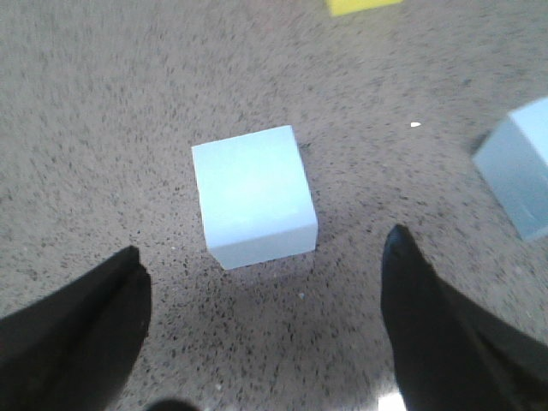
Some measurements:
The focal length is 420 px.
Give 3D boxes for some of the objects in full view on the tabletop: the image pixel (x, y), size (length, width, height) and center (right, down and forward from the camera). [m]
light blue cube: [256, 204], [0.061, 0.057, 0.059], [-0.010, 0.000, 0.250] m

